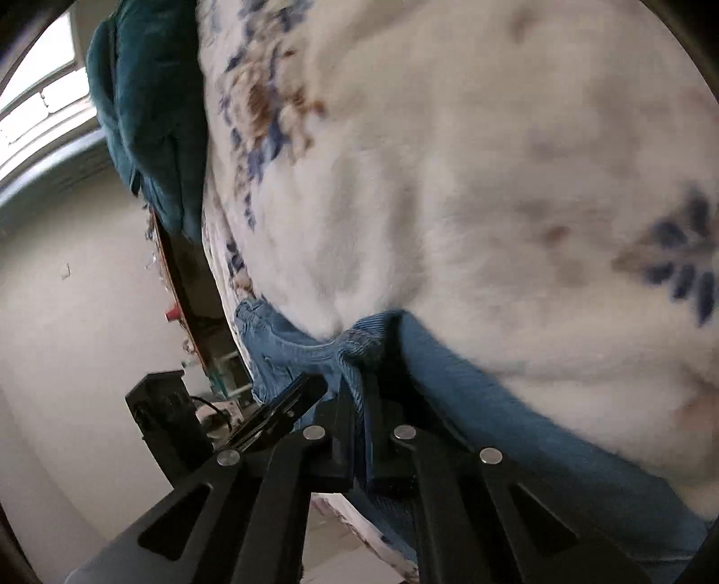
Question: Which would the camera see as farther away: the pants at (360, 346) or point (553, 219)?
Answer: The pants at (360, 346).

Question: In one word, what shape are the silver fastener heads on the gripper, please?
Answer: Round

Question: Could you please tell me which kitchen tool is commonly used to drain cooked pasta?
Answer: A colander

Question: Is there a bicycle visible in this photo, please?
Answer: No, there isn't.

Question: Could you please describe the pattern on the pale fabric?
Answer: It has scattered floral and leaf motifs in blue and brown.

